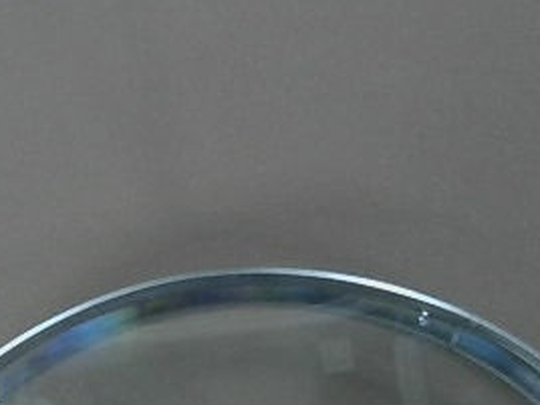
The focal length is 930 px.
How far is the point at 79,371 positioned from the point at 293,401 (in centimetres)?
4.4

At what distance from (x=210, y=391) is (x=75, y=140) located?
5.8 centimetres

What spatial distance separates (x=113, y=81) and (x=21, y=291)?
0.047 m

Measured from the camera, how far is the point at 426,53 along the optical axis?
19.5cm

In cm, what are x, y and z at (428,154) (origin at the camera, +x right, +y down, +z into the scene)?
(3.2, -0.9, 19.4)

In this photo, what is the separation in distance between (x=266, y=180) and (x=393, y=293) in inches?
1.35

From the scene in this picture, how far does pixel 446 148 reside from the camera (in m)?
0.194

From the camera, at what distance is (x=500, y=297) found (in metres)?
0.193

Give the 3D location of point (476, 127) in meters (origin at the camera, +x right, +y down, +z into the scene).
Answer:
(0.041, -0.015, 0.195)

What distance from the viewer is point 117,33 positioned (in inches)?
7.57

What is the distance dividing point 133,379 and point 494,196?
0.269 feet

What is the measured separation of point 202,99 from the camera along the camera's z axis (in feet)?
0.631

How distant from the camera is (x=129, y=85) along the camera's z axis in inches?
7.55

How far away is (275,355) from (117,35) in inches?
2.84

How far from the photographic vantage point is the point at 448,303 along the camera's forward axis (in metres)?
0.192

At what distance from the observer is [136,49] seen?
0.192 m

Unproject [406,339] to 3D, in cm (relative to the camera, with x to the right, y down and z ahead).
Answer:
(2.7, 2.8, 18.9)

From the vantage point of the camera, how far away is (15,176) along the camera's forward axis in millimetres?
190
